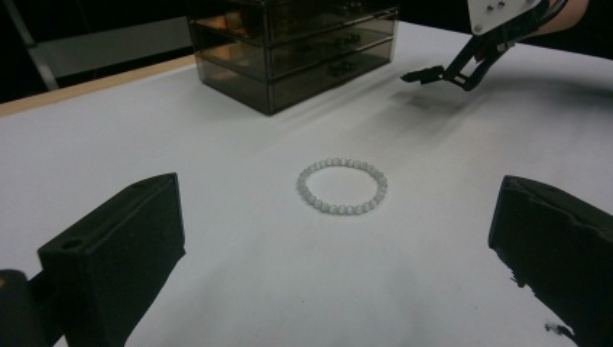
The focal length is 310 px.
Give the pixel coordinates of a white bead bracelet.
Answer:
(341, 187)

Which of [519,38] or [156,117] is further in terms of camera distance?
[156,117]

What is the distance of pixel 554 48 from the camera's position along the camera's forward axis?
1.755 ft

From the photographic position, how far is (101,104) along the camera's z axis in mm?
344

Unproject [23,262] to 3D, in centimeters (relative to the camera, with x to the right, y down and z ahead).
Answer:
(-16.6, 5.2, 18.3)

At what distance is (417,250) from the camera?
191 mm

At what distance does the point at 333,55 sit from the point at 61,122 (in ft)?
0.958

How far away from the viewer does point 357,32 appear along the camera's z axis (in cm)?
37.0

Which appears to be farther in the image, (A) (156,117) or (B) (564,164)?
(A) (156,117)

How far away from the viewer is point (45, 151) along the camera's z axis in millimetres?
273

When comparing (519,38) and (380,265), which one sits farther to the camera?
(519,38)

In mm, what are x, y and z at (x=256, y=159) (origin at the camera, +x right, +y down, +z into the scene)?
(-42, -12, 264)

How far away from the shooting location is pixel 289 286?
0.171 m

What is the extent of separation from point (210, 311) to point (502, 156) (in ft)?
0.848

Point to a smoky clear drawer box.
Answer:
(297, 54)

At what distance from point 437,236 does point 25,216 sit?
27.6 cm

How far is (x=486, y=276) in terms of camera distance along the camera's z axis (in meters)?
0.177

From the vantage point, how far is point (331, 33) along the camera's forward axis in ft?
1.107

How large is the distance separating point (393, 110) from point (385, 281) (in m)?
0.211
